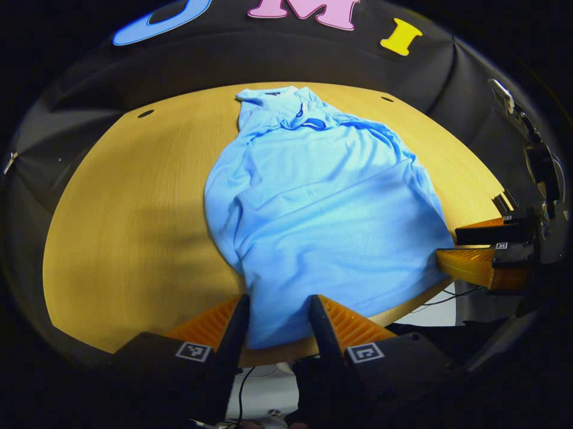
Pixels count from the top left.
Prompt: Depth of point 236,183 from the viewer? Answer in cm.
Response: 19.4 centimeters

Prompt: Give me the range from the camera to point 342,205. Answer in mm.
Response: 189 millimeters

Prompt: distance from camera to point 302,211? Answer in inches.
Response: 7.0 inches

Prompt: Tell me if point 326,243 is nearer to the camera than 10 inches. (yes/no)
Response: Yes

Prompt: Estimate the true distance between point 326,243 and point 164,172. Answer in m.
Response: 0.233 meters

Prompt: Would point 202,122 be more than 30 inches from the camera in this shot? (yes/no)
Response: No

